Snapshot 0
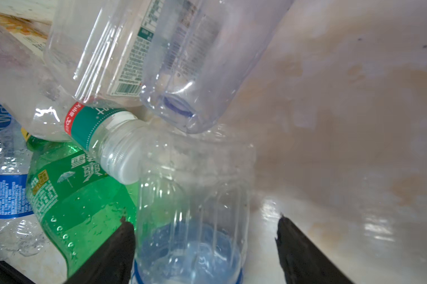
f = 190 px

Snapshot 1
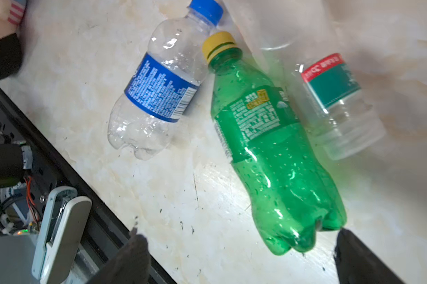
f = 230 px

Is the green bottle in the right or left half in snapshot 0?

left

